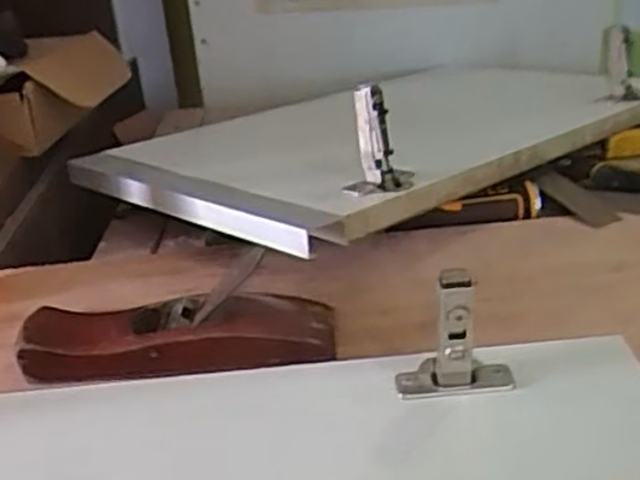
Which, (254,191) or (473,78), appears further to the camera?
(473,78)

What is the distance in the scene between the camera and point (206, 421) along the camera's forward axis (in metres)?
0.43

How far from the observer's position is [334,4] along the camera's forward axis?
3.519ft

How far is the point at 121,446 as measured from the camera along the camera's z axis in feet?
1.36

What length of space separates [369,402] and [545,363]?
101mm

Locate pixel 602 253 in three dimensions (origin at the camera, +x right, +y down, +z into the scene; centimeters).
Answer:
(20.5, 1.0, 60.5)

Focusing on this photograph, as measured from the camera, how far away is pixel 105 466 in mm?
403

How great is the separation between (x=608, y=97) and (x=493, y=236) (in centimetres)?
26.9

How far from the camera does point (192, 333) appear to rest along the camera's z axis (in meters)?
0.50

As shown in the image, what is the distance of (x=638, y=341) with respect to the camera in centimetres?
50.2

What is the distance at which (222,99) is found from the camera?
3.909 ft

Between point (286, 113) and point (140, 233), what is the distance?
238 mm

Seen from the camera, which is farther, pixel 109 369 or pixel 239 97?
pixel 239 97

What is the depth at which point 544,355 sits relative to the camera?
0.46 m

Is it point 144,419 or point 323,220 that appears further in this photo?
point 323,220

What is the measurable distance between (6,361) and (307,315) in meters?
0.20

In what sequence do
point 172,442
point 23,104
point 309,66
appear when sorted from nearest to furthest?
point 172,442, point 23,104, point 309,66

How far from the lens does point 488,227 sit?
0.66m

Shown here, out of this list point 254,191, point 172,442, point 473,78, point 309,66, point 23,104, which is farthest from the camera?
point 309,66

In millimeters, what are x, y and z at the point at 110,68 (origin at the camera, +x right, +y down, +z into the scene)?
(-225, -185, 891)

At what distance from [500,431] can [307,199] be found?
0.773 feet

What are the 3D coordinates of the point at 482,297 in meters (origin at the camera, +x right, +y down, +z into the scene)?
(0.110, 0.039, 0.562)

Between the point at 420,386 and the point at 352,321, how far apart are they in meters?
0.11
